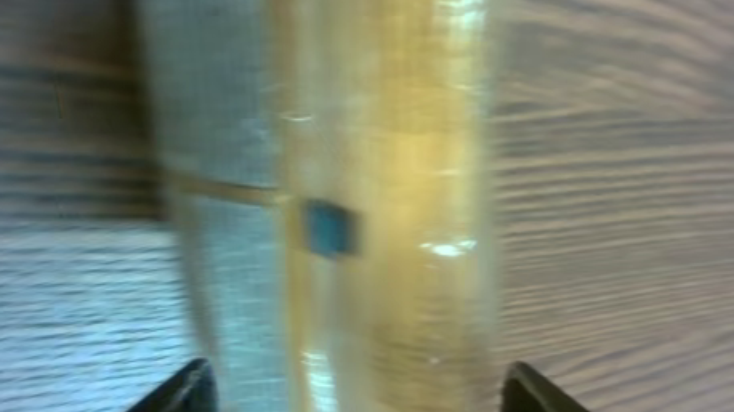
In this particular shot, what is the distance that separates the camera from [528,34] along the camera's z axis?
0.136m

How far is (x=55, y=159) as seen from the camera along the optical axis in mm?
103

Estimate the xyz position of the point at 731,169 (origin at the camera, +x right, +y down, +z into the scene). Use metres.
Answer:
(0.133, -0.013, 0.191)

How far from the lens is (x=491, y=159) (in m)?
0.146

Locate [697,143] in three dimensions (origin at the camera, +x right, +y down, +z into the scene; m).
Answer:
(0.113, -0.021, 0.179)

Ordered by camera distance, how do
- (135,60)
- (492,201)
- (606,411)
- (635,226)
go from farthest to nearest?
(606,411) → (635,226) → (492,201) → (135,60)

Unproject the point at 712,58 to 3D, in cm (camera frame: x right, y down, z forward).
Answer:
(11.0, -4.7, 16.6)

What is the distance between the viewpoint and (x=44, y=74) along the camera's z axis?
96mm

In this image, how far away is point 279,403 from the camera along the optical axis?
143 millimetres

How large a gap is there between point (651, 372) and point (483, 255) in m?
0.117

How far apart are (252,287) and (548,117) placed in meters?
0.095

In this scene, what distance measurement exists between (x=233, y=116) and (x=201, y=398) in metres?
0.058

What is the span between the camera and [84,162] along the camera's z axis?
0.344 feet

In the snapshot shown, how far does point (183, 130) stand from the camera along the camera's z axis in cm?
11.0

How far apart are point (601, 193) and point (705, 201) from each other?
2.11 inches

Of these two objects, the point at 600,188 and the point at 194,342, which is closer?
the point at 194,342

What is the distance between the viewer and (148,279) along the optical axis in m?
0.120

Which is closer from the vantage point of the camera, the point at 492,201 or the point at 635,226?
the point at 492,201

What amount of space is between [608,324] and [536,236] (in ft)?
0.197

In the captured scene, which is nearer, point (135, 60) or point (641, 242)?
point (135, 60)

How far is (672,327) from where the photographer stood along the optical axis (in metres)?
0.213

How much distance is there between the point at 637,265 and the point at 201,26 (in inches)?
6.58

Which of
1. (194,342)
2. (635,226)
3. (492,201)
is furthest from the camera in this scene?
(635,226)
